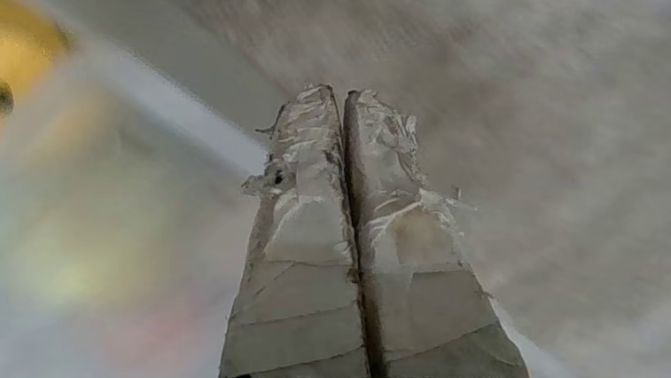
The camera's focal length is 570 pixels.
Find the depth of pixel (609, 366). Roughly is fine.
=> The depth is 55 centimetres.
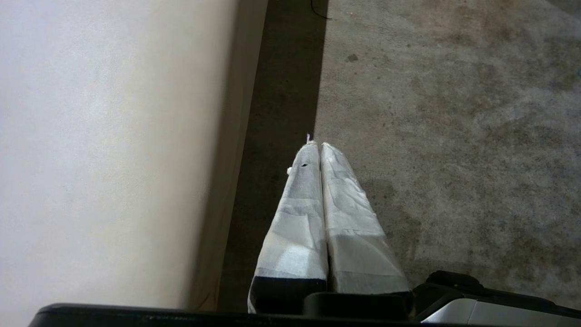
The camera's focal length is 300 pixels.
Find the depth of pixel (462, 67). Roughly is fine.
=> The depth is 69 centimetres.
